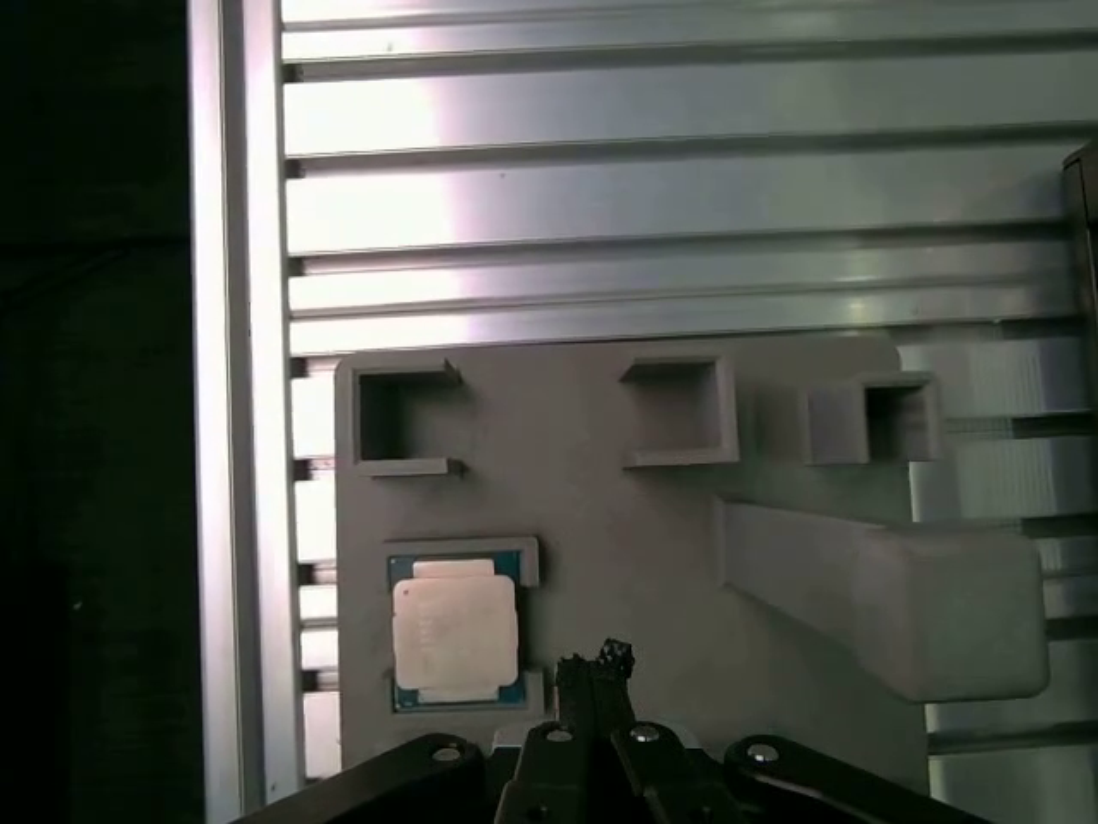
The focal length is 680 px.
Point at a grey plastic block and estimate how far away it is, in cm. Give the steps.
Pixel: (935, 610)
Opposite edges: (874, 674), (890, 529)
Size in pixels = sqrt((890 - 874)^2 + (674 - 529)^2) = 146 px
Physical size ≈ 2.6 cm
Depth = focal length * physical size / size in pixels = 680 * 2.6 / 146 = 12.1 cm
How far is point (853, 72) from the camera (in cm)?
27.5
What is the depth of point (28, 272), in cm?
108.1
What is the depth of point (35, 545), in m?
1.08
